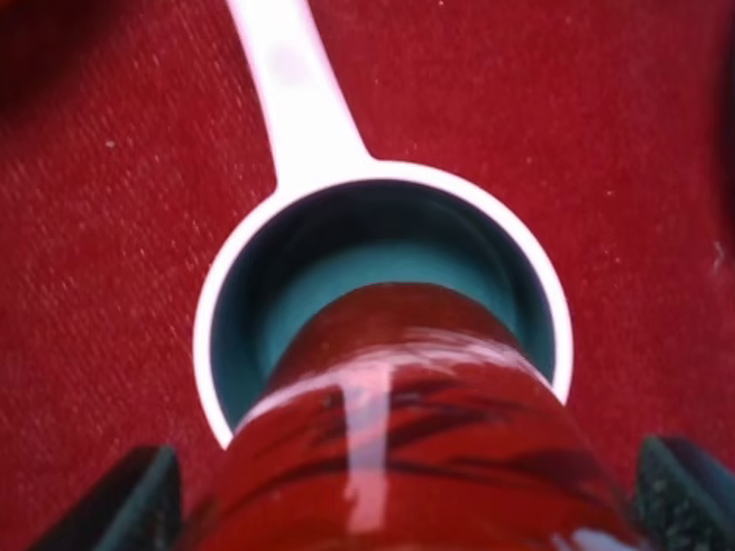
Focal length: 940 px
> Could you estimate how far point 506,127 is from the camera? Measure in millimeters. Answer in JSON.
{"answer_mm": 262}
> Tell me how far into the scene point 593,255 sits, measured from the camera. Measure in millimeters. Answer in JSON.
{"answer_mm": 266}
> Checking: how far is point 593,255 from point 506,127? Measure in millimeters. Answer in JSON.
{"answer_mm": 44}
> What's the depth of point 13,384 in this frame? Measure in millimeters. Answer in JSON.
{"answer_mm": 277}
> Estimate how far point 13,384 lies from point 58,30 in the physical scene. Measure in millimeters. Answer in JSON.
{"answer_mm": 102}
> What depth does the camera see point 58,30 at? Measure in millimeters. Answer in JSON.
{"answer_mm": 263}
